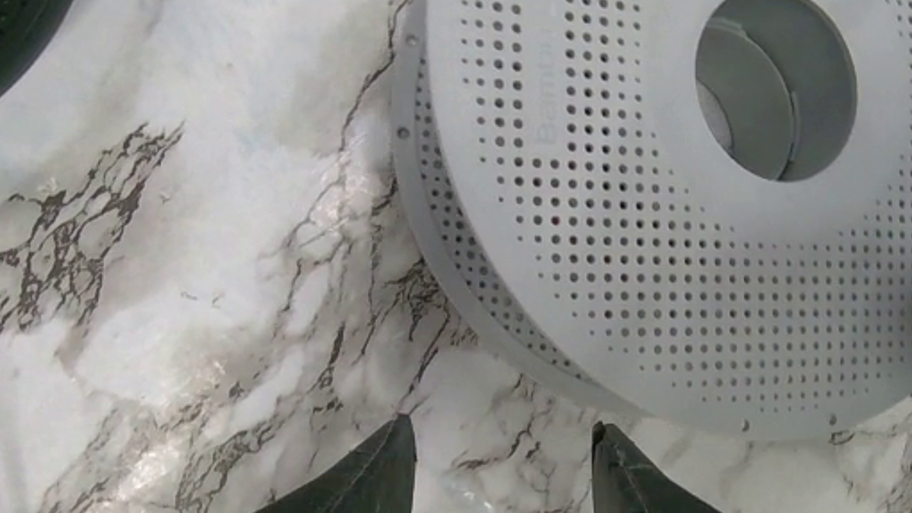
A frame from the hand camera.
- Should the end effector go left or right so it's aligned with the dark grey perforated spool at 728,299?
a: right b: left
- a
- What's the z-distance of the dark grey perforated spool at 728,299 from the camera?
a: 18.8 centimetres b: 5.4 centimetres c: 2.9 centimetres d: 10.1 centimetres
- a
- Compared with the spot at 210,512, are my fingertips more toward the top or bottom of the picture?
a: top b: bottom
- a
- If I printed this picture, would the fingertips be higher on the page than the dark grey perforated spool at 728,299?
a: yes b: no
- b
